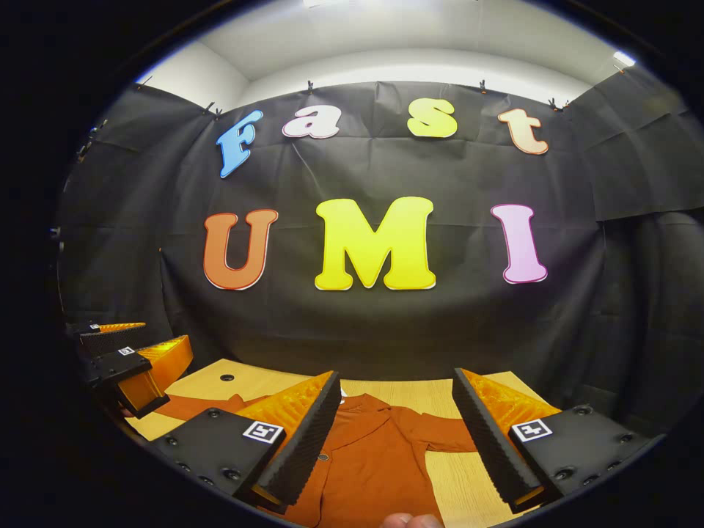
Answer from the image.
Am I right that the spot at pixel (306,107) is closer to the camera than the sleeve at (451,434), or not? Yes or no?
no

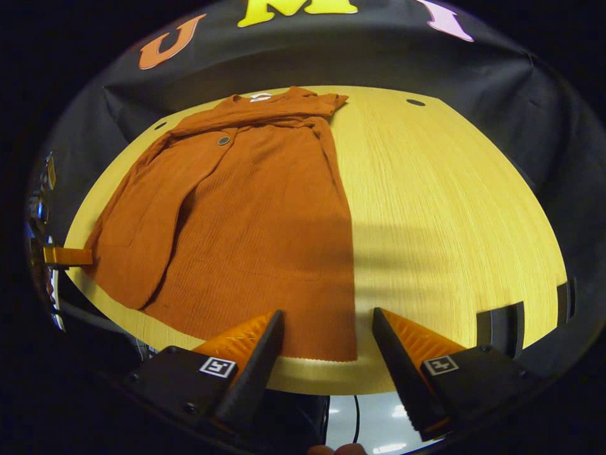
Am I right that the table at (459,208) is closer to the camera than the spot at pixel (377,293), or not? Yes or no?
no

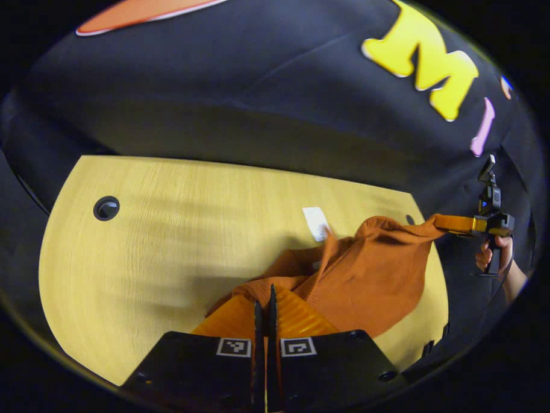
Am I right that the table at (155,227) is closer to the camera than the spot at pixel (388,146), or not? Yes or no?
yes

